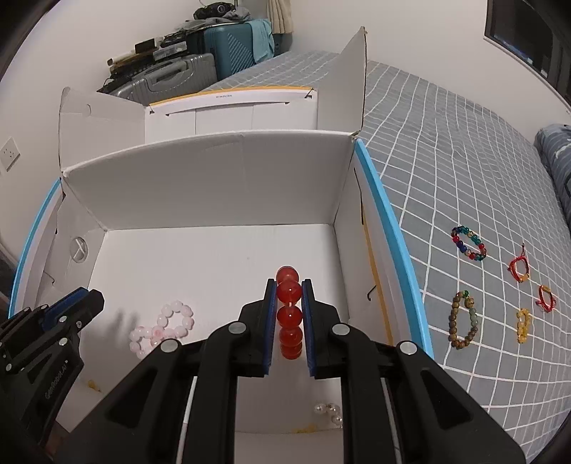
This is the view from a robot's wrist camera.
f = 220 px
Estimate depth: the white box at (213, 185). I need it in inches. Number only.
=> 7.8
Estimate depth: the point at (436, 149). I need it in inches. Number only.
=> 16.6
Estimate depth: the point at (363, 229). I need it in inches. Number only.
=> 6.1
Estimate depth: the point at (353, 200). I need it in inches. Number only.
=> 6.9
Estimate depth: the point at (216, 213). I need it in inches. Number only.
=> 9.0
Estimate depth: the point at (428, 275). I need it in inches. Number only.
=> 8.6
